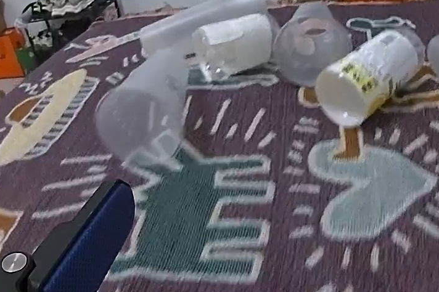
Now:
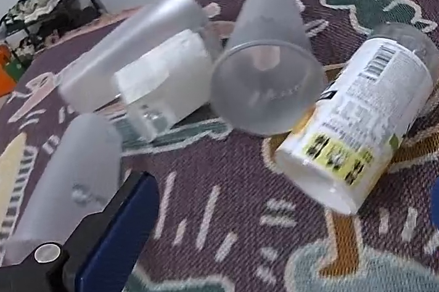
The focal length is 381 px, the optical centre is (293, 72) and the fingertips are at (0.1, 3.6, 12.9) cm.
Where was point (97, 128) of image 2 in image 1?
[177, 62]
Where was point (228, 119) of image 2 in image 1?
[276, 74]
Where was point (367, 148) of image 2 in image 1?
[375, 77]
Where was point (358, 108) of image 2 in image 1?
[373, 56]
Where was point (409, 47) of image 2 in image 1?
[407, 38]
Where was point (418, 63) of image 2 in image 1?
[411, 47]
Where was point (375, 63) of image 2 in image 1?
[385, 39]
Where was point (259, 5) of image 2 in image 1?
[308, 12]
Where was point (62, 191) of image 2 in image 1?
[149, 89]
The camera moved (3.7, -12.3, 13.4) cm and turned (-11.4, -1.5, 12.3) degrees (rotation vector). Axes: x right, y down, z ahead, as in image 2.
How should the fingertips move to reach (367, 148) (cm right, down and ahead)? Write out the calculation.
Match in image 1: (375, 77)
Lens distortion: small
Without the rotation = (375, 77) rotated by (11.4, 1.5, -12.3) degrees = (378, -19)
Parallax in y = -19 − 148 = -167 px
Pixels from centre = -19 − 72 = -91 px
Depth = (focal length × move down − pixels from centre × move ahead) ÷ parallax = (381 × (-12.3) − (-91) × 13.4) ÷ (-167) = (-4686.3 − (-1219.4)) ÷ (-167) = -3466.9 ÷ (-167) = 20.8 cm
Right of the camera ≈ 4.1 cm
Down from the camera ≈ 4.3 cm
From the fingertips = (right, down, depth) − fingertips = (4.1, 4.3, 20.8) − (0.1, 3.6, 12.9) = (4.0, 0.7, 7.9) cm
Would closing now pinch that exact spot? no
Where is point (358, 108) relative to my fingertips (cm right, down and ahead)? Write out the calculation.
Match in image 1: (373, 56)
Lens distortion: small
Without the rotation = (373, 56) rotated by (11.4, 1.5, -12.3) degrees = (372, -40)
Parallax in y = -40 − 108 = -148 px
Pixels from centre = -40 − 72 = -112 px
Depth = (focal length × move down − pixels from centre × move ahead) ÷ parallax = (381 × (-12.3) − (-112) × 13.4) ÷ (-148) = (-4686.3 − (-1500.8)) ÷ (-148) = -3185.5 ÷ (-148) = 21.5 cm
Right of the camera = (x − centre x) × depth ÷ focal length = (358 − 293) × 21.5 ÷ 381 = 3.7 cm
Down from the camera = (y − centre y) × depth ÷ focal length = (108 − 72) × 21.5 ÷ 381 = 2.0 cm
From the fingertips = (right, down, depth) − fingertips = (3.7, 2.0, 21.5) − (0.1, 3.6, 12.9) = (3.6, -1.6, 8.6) cm
Would closing now pinch that exact spot? no
